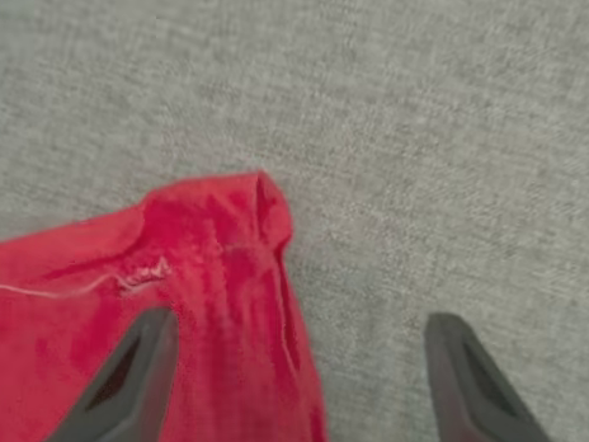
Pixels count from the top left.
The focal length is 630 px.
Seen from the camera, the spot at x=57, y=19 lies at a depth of 13.4 cm.
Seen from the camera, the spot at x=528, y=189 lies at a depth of 12.5 cm.
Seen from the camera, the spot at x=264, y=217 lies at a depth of 12.5 cm.
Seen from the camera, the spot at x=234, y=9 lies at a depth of 13.2 cm.
